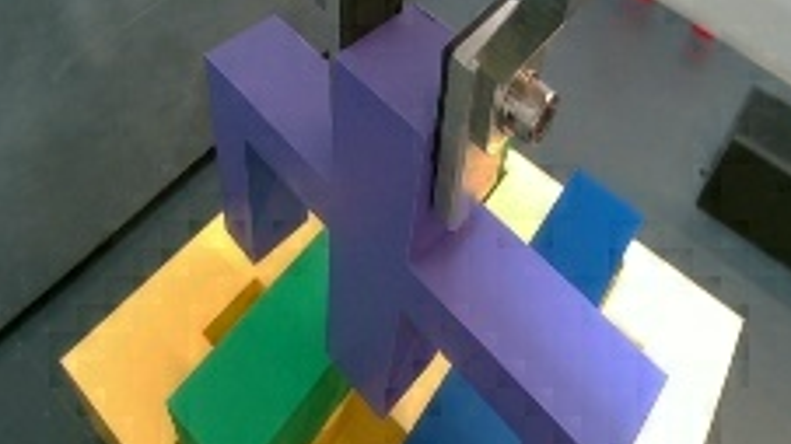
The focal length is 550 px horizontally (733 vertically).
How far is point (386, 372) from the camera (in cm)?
18.3
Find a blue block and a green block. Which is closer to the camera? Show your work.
Blue block: pixel (589, 232), depth ≈ 25.8 cm
Green block: pixel (264, 393), depth ≈ 20.4 cm
Comparison: 20.4 < 25.8
Closer: green block
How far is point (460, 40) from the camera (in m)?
0.113
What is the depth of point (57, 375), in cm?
28.8
